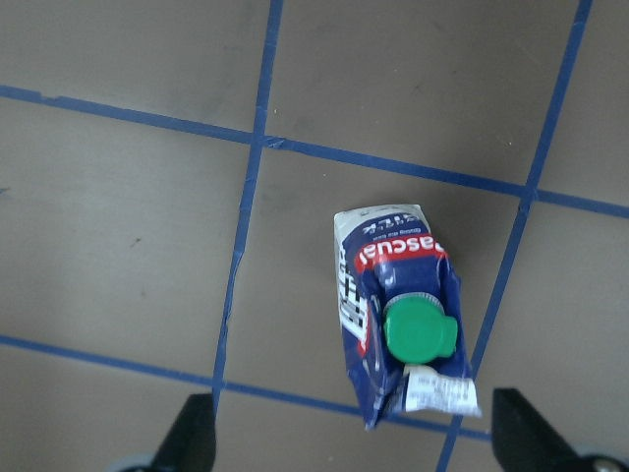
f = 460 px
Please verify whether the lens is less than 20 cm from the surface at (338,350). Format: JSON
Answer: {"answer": false}
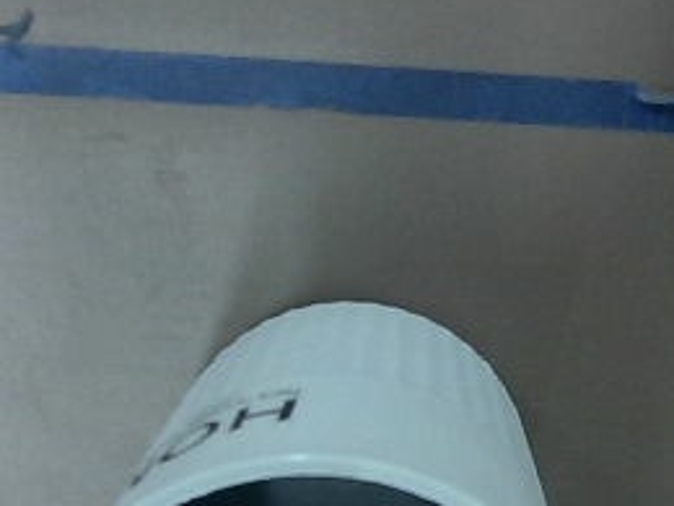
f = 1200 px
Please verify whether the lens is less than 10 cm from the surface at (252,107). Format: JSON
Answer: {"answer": false}
